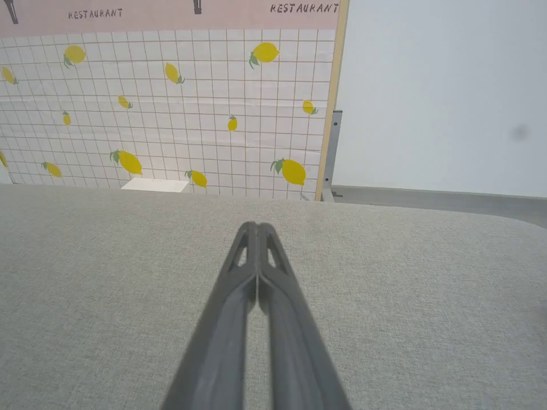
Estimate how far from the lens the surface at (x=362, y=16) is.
84.2 centimetres
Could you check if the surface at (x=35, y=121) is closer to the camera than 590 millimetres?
Nope
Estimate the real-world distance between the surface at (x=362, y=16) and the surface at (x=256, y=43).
33.8 centimetres
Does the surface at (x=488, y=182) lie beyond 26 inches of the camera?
Yep
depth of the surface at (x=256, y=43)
75.8 centimetres
